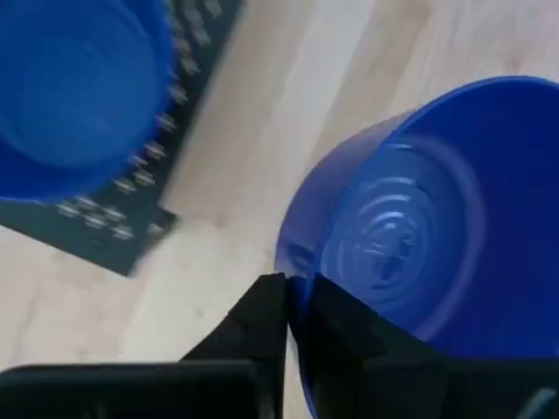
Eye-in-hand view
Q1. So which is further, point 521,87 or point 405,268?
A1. The farther one is point 405,268.

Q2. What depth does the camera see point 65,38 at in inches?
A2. Close to 6.9 inches.

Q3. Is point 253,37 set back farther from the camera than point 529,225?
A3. yes

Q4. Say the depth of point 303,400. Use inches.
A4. The camera is 14.4 inches from point 303,400.

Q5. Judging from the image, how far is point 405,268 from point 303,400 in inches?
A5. Somewhere around 10.8 inches.

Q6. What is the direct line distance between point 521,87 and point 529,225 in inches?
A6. Close to 2.3 inches.

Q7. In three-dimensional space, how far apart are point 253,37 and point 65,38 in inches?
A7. Somewhere around 6.8 inches.

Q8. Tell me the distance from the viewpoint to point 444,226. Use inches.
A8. Close to 5.9 inches.

